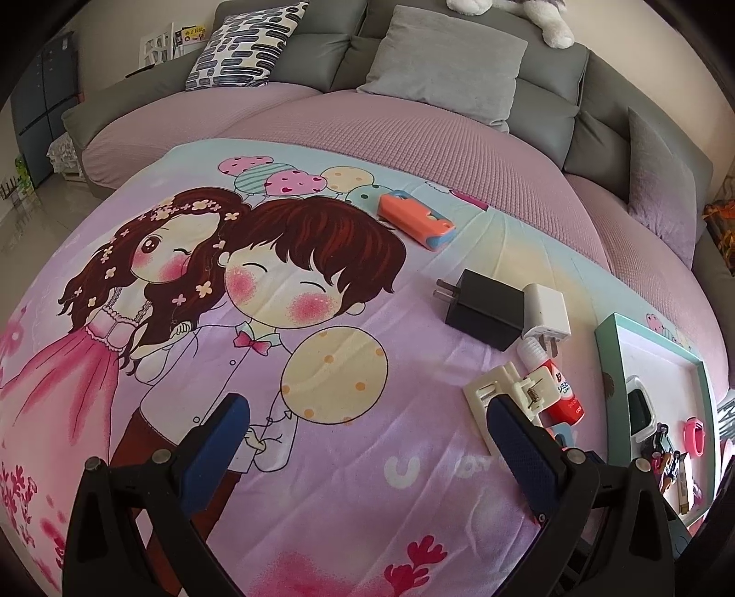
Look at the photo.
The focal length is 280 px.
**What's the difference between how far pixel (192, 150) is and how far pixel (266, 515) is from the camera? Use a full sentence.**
Subtracting the depth of pixel (266, 515) from that of pixel (192, 150) gives 7.4 inches.

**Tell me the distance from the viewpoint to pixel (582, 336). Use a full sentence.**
The range from the camera to pixel (582, 336) is 8.3 inches.

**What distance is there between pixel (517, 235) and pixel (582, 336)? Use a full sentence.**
A string stretched from pixel (517, 235) to pixel (582, 336) would measure 5.2 inches.

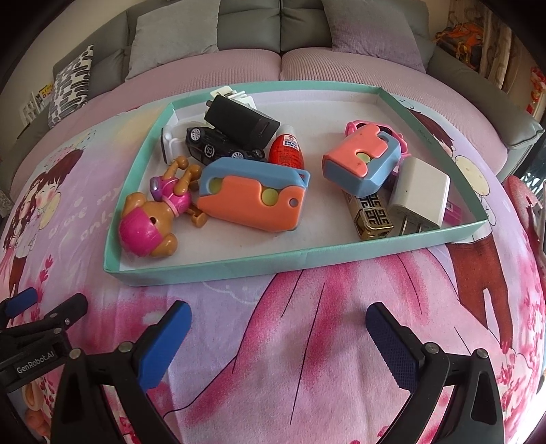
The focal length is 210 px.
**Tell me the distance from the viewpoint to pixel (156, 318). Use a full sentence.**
The range from the camera to pixel (156, 318) is 4.5 inches.

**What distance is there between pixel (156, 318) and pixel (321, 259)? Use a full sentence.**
A string stretched from pixel (156, 318) to pixel (321, 259) would measure 4.4 inches.

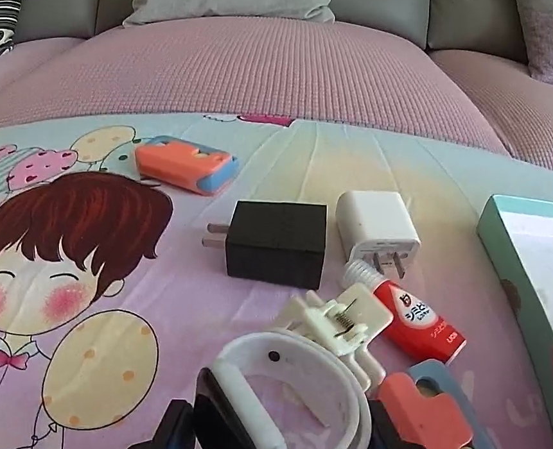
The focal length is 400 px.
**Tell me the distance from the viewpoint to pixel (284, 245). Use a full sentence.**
The range from the camera to pixel (284, 245) is 7.7 inches.

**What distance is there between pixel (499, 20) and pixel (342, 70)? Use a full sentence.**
A string stretched from pixel (499, 20) to pixel (342, 70) would measure 22.7 inches.

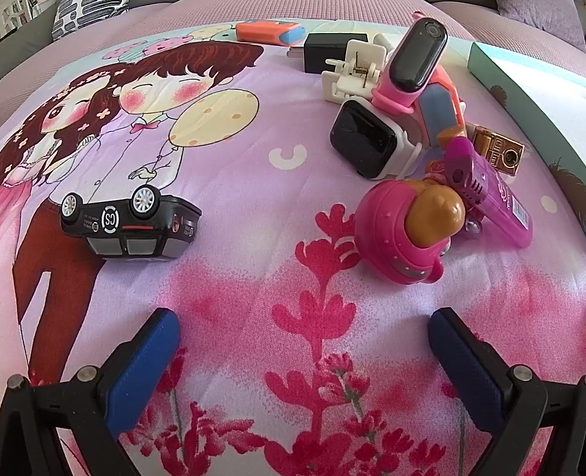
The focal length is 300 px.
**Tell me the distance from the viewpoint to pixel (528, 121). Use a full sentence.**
The range from the camera to pixel (528, 121) is 6.1 inches.

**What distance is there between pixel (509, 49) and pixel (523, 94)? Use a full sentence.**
A string stretched from pixel (509, 49) to pixel (523, 94) would measure 15.3 inches.

